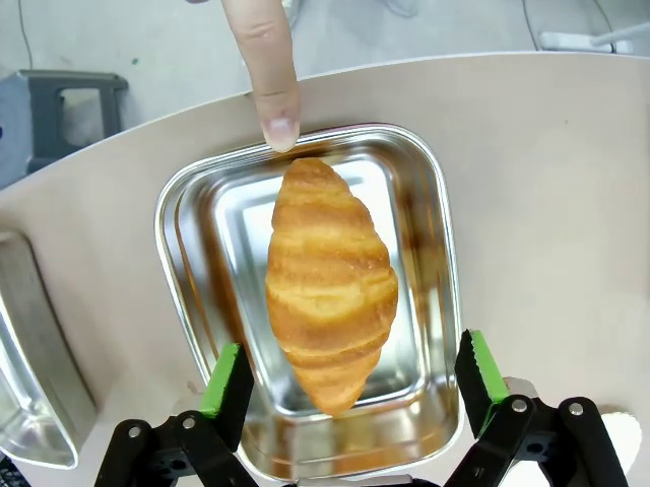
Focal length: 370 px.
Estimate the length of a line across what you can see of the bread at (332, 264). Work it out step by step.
Real size ≈ 11.6 cm
Edge pixels: (332, 167), (332, 415)
Apparent size = 415 − 167 = 248 px
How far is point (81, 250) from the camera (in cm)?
19.9
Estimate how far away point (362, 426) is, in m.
0.22
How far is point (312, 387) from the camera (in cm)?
15.7
